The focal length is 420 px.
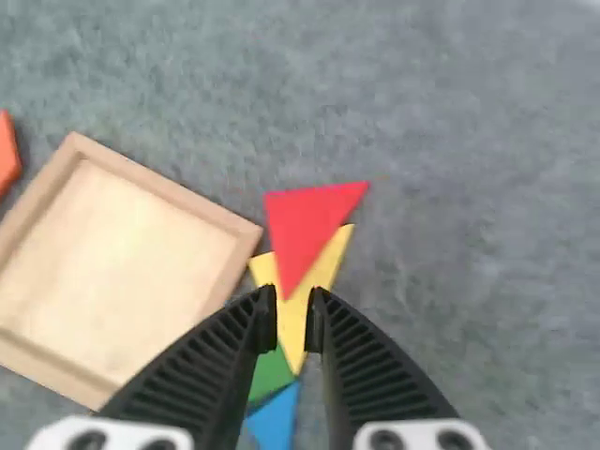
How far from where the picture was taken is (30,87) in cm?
24.9

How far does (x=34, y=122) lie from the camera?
24.4 centimetres

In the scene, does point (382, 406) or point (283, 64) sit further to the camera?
point (283, 64)

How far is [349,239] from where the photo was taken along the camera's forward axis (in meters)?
0.26

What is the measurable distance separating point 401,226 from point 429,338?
0.07 m

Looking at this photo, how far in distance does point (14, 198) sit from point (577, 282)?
13.59 inches

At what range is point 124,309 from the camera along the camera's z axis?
22.5 cm

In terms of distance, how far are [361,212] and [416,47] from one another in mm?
136

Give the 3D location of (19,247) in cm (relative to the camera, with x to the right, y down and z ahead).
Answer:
(-15.1, 1.1, 22.2)

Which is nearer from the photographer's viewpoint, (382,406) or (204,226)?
(382,406)

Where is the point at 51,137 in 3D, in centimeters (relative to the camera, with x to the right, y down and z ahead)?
(-14.7, -5.1, 24.3)

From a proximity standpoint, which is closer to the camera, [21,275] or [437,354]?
[21,275]

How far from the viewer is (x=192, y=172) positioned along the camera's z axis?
0.25m

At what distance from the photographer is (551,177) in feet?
0.98

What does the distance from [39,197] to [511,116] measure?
1.011 feet

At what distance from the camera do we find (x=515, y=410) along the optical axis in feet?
0.82

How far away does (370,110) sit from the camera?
0.29 m
